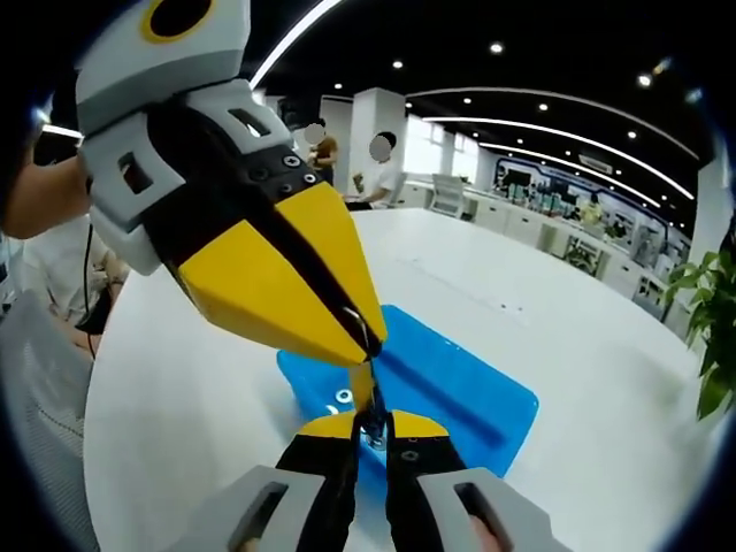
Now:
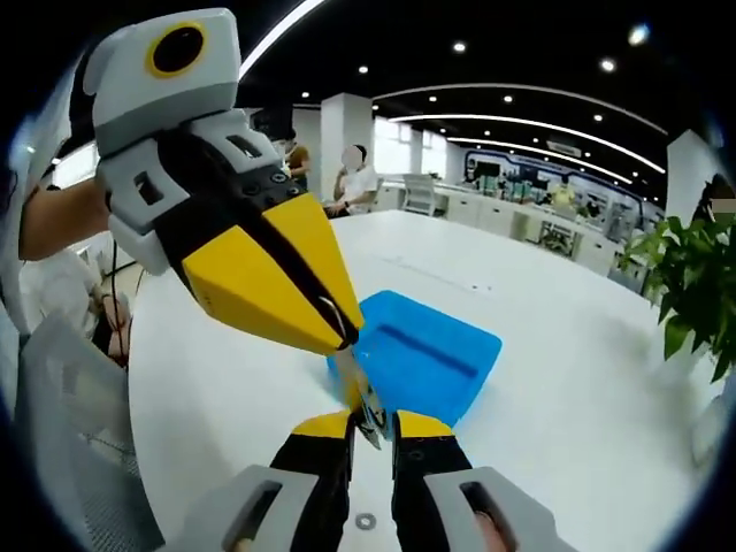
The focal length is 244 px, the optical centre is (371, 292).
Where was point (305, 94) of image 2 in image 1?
[338, 86]
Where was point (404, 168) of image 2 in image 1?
[434, 169]
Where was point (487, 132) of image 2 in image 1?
[519, 140]
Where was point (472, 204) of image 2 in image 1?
[500, 211]
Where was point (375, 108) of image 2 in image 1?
[408, 106]
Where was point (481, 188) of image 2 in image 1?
[510, 196]
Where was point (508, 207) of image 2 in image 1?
[537, 218]
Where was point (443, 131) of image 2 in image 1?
[475, 135]
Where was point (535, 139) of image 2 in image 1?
[567, 152]
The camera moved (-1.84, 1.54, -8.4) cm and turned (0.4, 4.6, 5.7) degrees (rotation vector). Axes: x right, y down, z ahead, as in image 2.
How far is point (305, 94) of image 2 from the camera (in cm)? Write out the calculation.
In image 1: (338, 86)
Lens distortion: too large to triangulate
Depth by eye ≈ 297.1 cm
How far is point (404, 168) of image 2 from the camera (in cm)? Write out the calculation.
In image 1: (434, 169)
Lens distortion: too large to triangulate
Depth by eye ≈ 493.7 cm
